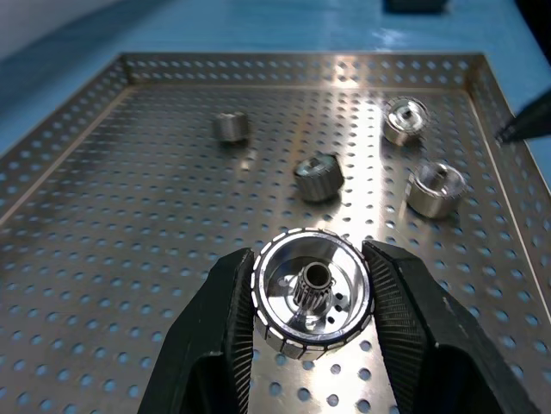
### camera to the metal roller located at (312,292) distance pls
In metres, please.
0.090

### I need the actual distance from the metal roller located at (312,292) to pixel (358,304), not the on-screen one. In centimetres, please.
1.4

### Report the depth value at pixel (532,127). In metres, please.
0.150

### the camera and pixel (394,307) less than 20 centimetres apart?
yes

